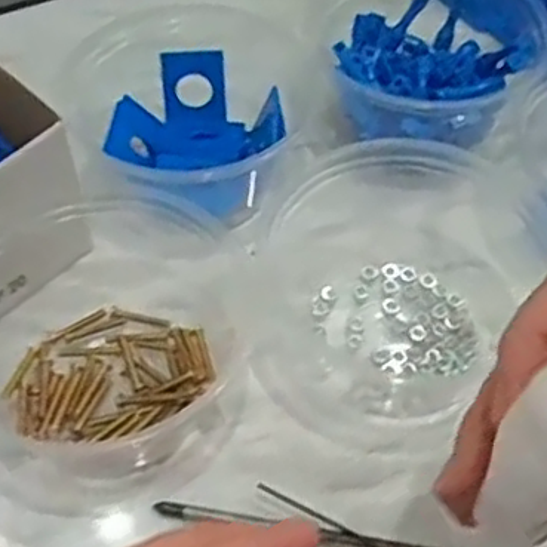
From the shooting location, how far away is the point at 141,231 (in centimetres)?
40.2

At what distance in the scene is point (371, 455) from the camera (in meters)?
0.341

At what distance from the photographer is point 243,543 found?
0.693 ft

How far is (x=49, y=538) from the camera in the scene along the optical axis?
31.5 cm

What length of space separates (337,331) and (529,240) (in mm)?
104

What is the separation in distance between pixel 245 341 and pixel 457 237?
0.373ft

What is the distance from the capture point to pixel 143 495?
326 mm

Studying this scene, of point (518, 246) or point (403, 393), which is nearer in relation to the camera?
point (403, 393)

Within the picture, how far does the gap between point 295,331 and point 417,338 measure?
0.168 feet

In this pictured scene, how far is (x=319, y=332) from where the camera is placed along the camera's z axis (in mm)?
368

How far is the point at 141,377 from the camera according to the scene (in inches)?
13.60

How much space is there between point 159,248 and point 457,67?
17.4 centimetres

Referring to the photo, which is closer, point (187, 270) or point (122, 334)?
point (122, 334)

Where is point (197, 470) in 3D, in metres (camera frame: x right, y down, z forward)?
(-0.029, 0.076, 0.335)

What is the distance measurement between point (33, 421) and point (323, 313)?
127 mm

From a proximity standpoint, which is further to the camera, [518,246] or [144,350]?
[518,246]

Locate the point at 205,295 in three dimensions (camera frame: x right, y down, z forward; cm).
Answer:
(-3.1, 1.0, 38.6)

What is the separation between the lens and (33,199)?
34.7 cm

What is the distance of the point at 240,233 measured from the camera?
15.90 inches

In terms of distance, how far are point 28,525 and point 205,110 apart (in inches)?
8.57

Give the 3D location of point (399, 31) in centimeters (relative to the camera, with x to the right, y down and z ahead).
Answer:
(6.6, -12.7, 45.1)
